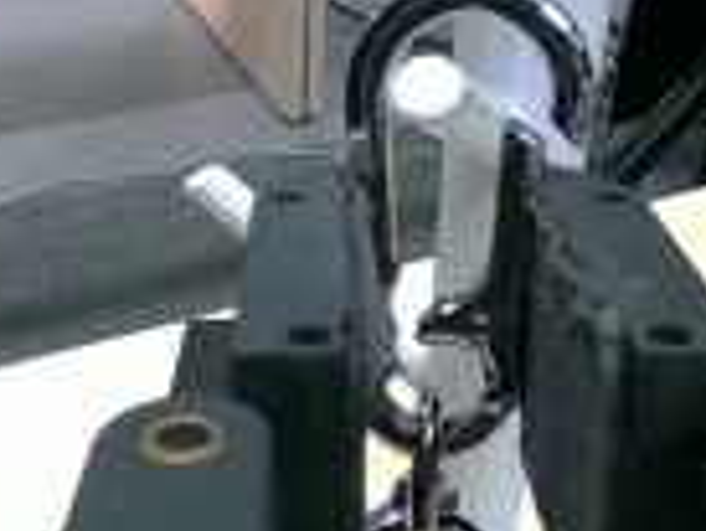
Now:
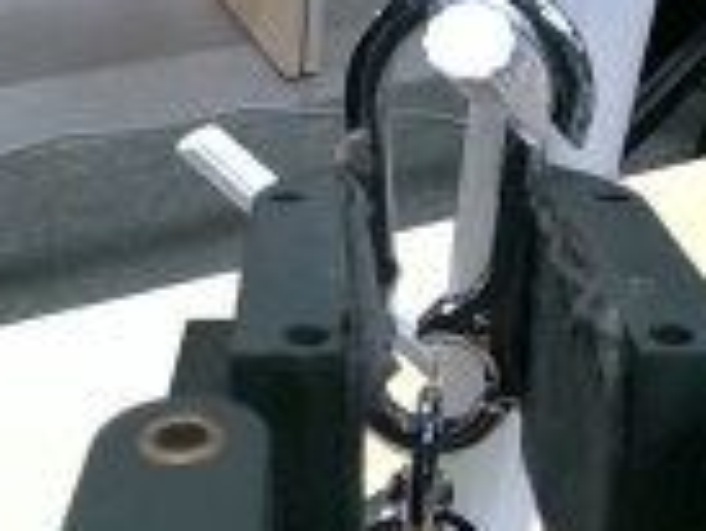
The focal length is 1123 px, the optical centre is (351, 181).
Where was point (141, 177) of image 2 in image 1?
[146, 222]
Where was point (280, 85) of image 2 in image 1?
[282, 127]
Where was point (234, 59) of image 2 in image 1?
[236, 104]
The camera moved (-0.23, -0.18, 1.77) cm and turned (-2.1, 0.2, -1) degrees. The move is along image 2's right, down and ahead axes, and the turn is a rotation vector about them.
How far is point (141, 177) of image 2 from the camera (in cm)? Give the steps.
In image 1: (146, 222)
Lens distortion: small
Corrected for the turn = (146, 222) rotated by (2.1, -0.2, 1) degrees = (142, 177)
Shift in x = 142 - 141 = 1 px, too small to triangulate
Estimated depth ≈ 156.6 cm
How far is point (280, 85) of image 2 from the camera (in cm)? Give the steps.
In image 1: (282, 127)
Lens distortion: small
Corrected for the turn = (282, 127) rotated by (2.1, -0.2, 1) degrees = (279, 84)
Shift in x = 279 - 280 = -1 px, too small to triangulate
Estimated depth ≈ 183.6 cm
